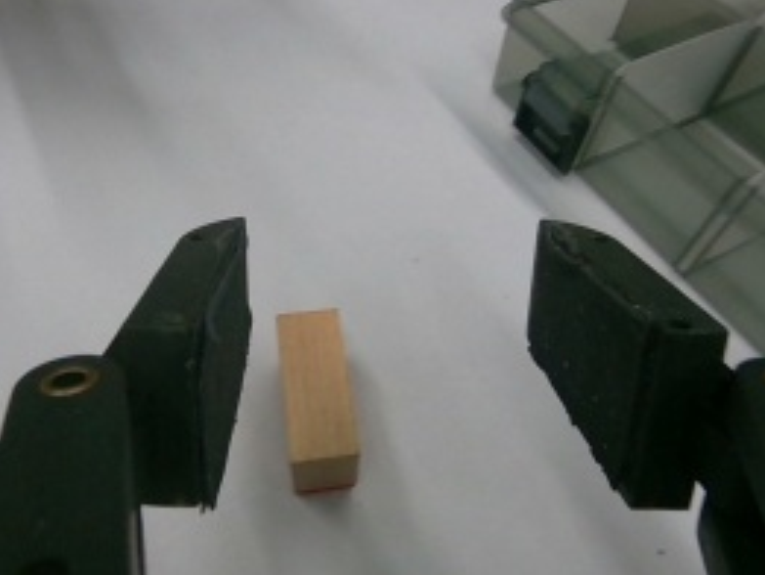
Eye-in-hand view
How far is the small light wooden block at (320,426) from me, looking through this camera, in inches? 5.3 inches
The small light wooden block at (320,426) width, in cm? 1.4 centimetres
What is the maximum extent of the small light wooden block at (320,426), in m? 0.041 metres
